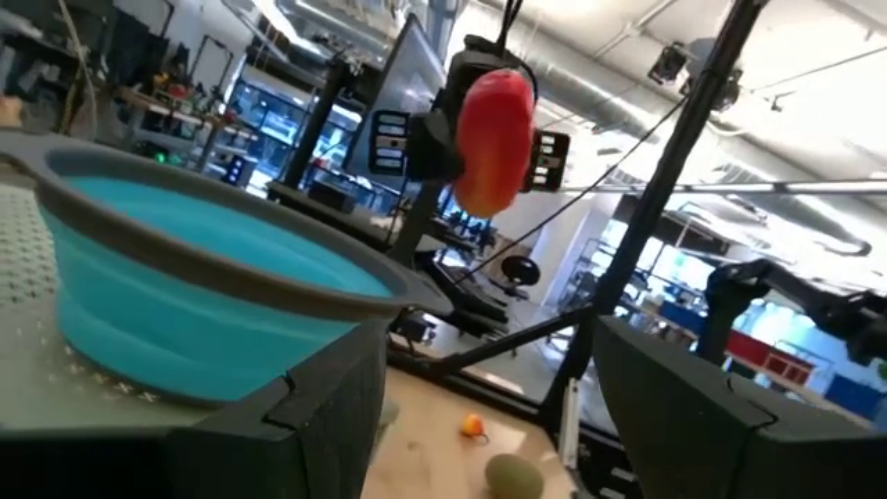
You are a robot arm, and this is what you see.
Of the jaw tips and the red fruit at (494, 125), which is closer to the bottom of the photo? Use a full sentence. The jaw tips are closer to the bottom edge than the red fruit at (494, 125).
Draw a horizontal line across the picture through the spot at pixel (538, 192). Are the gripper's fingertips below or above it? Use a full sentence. In the picture, the gripper's fingertips are below the spot at pixel (538, 192).
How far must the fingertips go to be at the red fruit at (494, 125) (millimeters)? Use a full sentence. The distance separating the red fruit at (494, 125) from the fingertips is 216 millimeters.
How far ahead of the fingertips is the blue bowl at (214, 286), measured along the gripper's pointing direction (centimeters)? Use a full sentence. Along the gripper's pointing direction, the blue bowl at (214, 286) lies ahead of the fingertips by 5.4 centimeters.
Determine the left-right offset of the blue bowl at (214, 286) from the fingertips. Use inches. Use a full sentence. Taken left-right from the claw, the blue bowl at (214, 286) is located 3.8 inches left.
